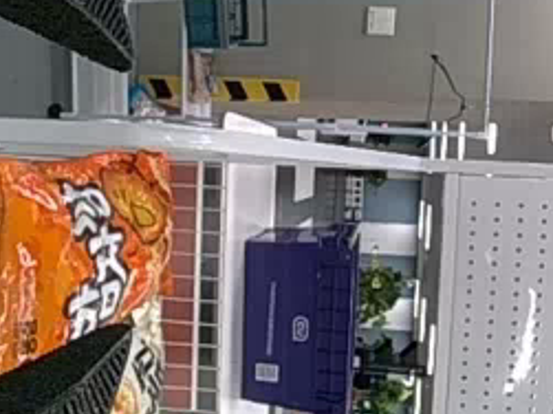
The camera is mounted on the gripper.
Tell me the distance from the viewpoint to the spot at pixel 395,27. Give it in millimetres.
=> Maybe 2075 millimetres.
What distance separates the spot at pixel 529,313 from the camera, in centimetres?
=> Roughly 49.2 centimetres.
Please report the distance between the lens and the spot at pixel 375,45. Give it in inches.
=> Maybe 82.9 inches.
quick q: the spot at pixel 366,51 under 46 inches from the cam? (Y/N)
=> N.
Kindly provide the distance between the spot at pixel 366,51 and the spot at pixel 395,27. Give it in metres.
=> Close to 0.165 metres.
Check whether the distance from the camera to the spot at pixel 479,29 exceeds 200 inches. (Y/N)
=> N.
